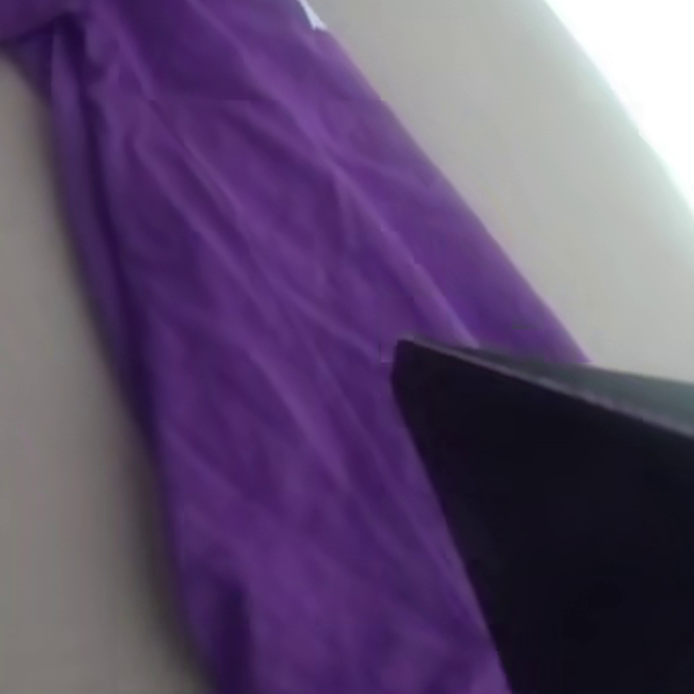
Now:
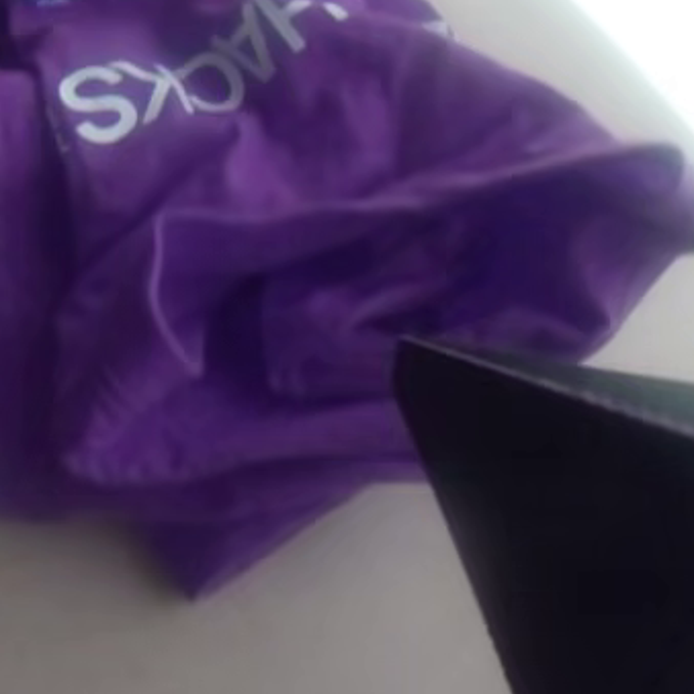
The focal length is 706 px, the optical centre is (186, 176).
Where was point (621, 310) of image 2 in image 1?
hidden
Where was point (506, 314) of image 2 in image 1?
hidden
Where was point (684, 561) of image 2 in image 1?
on the gripper
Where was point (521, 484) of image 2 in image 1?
on the gripper
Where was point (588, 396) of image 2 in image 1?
on the gripper
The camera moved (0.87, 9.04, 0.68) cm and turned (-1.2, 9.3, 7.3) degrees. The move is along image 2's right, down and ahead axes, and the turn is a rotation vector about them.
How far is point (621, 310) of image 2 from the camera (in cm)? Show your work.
Same point in image 1: hidden, so can't triangulate
Depth by eye ≈ 15.1 cm
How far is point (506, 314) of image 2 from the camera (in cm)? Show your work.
Same point in image 1: hidden, so can't triangulate
Depth by eye ≈ 16.4 cm
